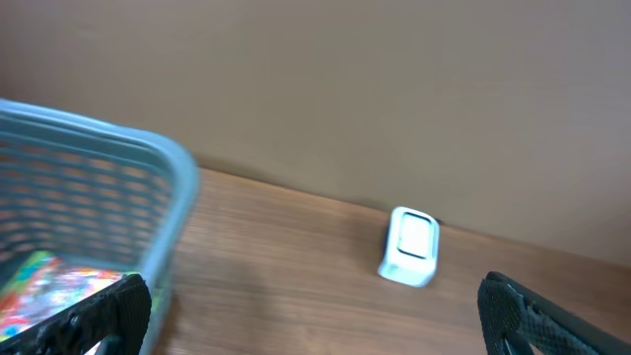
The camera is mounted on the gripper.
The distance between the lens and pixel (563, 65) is 45.5 cm.
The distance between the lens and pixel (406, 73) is 49.0 cm.
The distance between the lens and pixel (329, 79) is 51.1 cm.
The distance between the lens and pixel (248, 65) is 50.8 cm.
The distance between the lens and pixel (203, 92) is 55.3 cm.
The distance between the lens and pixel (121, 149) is 33.1 cm.
